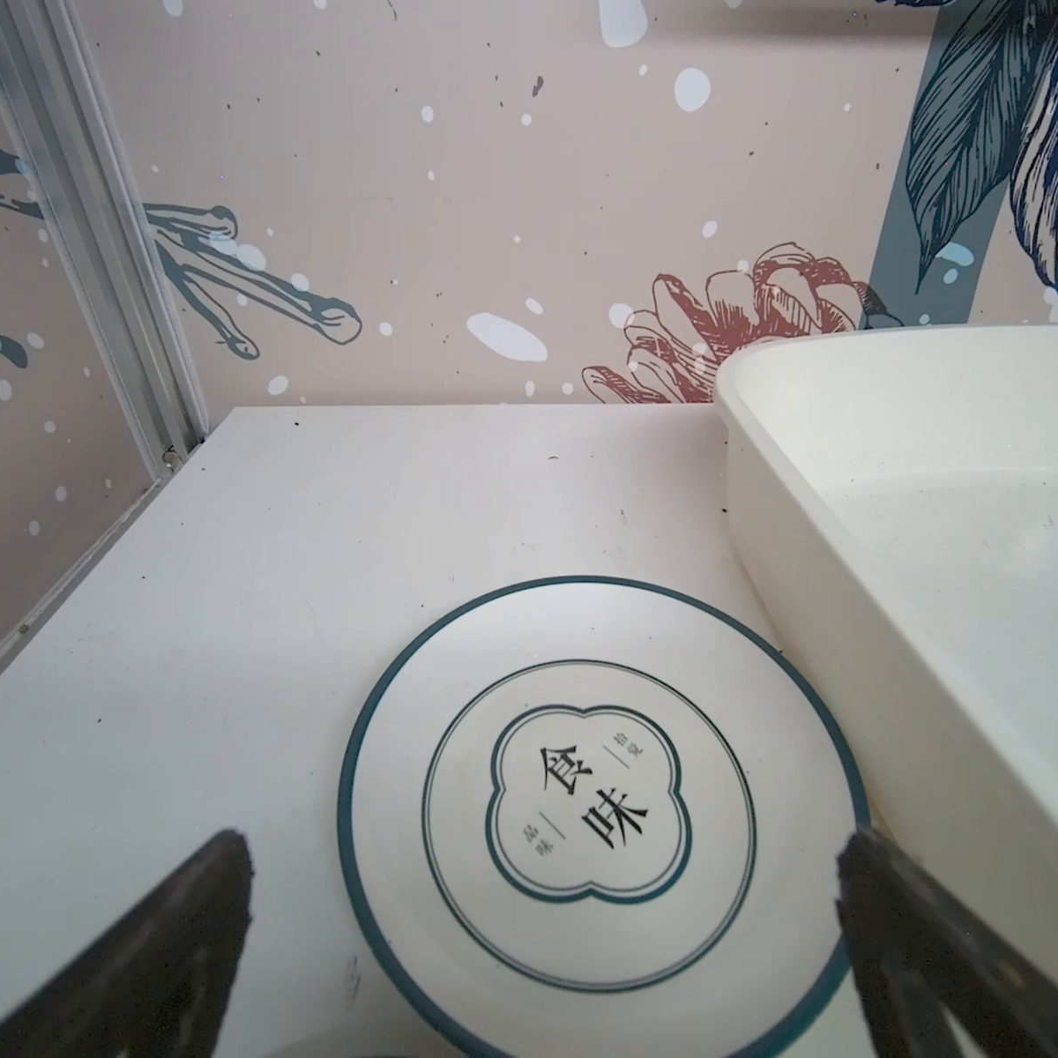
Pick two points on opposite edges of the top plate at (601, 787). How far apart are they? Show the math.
Real span ~ 17.5 cm
Edge pixels: (339, 814), (867, 817)
Apparent span = sqrt((867 - 339)**2 + (817 - 814)**2) = 528 px
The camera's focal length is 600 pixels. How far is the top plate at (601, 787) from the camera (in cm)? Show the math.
Distance from the camera = focal length * real span / apparent span = 600 * 17.5 / 528 = 19.9 cm
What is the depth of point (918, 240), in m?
0.441
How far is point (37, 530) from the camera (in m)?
0.367
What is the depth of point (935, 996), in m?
0.073
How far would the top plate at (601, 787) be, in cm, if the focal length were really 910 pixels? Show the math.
Distance from the camera = focal length * real span / apparent span = 910 * 17.5 / 528 = 30.2 cm
